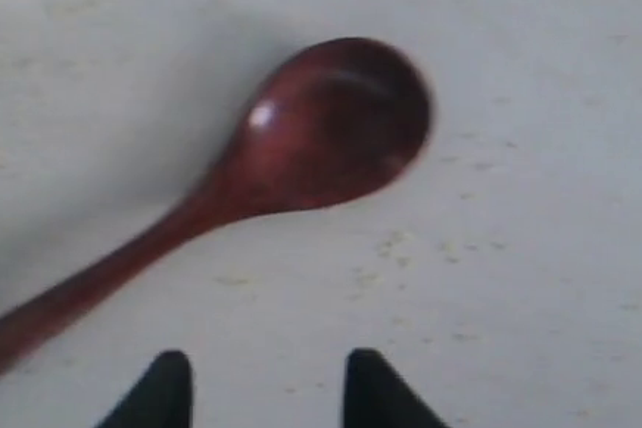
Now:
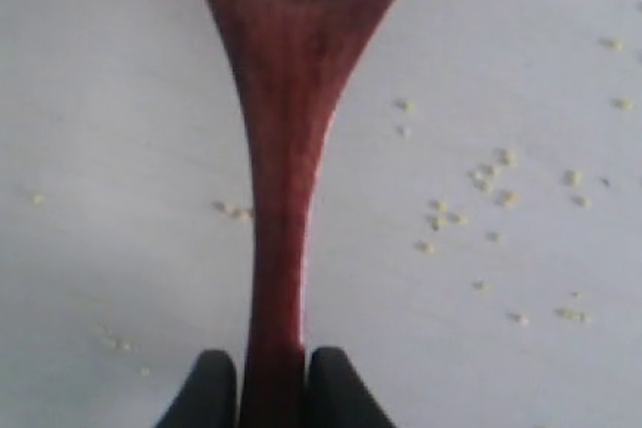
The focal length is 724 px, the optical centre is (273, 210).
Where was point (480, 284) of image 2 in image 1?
[394, 320]
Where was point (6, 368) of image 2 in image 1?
[90, 391]
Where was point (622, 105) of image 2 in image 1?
[474, 197]
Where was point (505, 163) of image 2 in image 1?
[401, 240]
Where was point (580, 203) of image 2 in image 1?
[455, 263]
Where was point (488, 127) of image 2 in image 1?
[386, 218]
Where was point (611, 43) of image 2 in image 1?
[461, 159]
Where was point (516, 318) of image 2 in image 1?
[421, 342]
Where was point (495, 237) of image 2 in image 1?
[400, 289]
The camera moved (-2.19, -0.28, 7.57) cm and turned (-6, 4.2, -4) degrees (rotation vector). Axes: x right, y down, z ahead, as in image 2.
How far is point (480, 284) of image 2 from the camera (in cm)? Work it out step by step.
Same point in image 1: (394, 320)
Lens distortion: small
Corrected for the turn = (394, 320) rotated by (6, -4.2, 4) degrees = (334, 249)
Parallax in x = 334 - 480 = -146 px
Pixels from centre = 334 - 273 = 61 px
Depth = (focal length * move right - pixels from centre * move ahead) / parallax = (724 * (-2.19) - 61 * 7.57) / (-146) = (-1585.56 - 461.77) / (-146) = -2047.33 / (-146) = 14.0 cm
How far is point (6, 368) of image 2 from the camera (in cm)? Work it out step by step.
Same point in image 1: (90, 391)
Lens distortion: small
Corrected for the turn = (90, 391) rotated by (6, -4.2, 4) degrees = (27, 300)
Parallax in y = 300 - 368 = -68 px
Pixels from centre = 300 - 210 = 90 px
Depth = (focal length * move down - pixels from centre * move ahead) / parallax = (724 * (-0.28) - 90 * 7.57) / (-68) = (-202.72 - 681.3) / (-68) = -884.02 / (-68) = 13.0 cm
